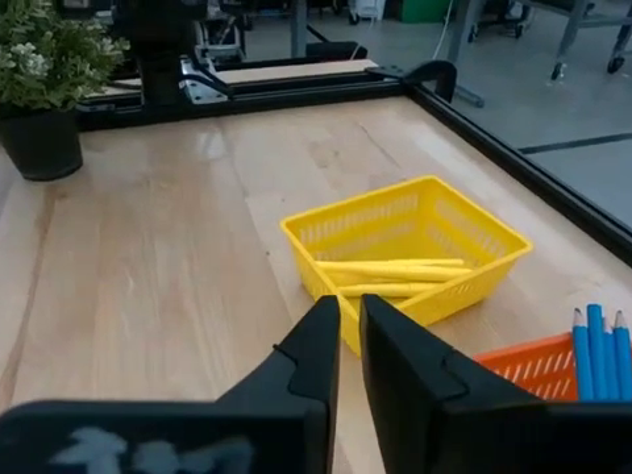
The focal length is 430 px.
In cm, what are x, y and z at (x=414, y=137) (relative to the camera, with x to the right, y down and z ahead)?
(13.0, -13.2, 56.7)

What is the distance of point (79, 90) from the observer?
0.380 m

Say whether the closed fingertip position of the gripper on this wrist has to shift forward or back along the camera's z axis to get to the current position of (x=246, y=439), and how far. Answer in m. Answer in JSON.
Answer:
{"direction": "back", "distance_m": 0.075}

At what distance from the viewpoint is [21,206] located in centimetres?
41.5

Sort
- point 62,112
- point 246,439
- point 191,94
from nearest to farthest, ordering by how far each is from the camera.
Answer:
point 246,439 → point 62,112 → point 191,94

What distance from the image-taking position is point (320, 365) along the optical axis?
2.65 inches

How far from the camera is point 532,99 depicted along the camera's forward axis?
297.4 cm

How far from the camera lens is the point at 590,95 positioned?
3.067 metres

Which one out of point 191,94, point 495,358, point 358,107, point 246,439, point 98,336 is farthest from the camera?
point 358,107

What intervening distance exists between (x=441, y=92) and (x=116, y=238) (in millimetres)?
547

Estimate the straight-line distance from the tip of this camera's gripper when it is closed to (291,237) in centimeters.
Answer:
19.8

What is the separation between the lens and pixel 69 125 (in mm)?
432

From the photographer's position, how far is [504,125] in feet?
8.645

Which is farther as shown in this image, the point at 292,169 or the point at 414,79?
the point at 414,79

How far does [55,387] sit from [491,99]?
3.198 meters

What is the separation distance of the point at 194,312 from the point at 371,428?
0.502 ft

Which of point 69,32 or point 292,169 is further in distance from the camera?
point 292,169

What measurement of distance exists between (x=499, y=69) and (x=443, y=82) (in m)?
3.276

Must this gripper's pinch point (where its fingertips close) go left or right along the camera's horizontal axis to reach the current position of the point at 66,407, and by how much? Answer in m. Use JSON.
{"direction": "left", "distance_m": 0.029}

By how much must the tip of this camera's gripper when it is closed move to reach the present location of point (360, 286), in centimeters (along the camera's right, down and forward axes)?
(2.6, 2.0, 22.5)

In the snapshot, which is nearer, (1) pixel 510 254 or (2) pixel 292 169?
(1) pixel 510 254

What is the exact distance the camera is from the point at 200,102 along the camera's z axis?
0.577 m

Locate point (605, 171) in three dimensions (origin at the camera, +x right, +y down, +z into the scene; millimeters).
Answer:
(1501, -339, 2218)

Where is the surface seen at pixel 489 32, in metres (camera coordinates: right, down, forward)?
(1.752, -2.073, 4.308)

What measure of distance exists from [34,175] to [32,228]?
0.087 meters

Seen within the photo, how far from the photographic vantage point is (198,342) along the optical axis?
29.8 cm

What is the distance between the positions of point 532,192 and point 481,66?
3491mm
